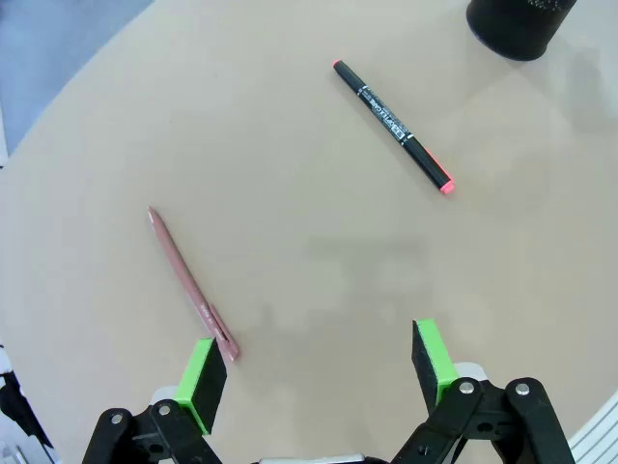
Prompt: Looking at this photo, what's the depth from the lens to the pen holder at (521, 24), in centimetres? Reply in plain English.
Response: About 20 centimetres from the camera.

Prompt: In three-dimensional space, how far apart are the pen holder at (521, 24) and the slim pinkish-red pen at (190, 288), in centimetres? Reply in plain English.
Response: That's roughly 34 centimetres.

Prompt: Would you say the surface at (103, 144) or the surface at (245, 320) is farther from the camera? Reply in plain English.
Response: My answer is the surface at (103, 144).

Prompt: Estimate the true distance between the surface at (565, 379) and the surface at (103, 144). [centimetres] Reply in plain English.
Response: Somewhere around 47 centimetres.

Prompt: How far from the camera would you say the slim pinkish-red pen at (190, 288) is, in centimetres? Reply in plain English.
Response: I'd say 27 centimetres.

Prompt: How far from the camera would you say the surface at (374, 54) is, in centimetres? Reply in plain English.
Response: Approximately 26 centimetres.

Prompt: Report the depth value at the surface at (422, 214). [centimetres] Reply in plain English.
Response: The camera is 25 centimetres from the surface at (422, 214).

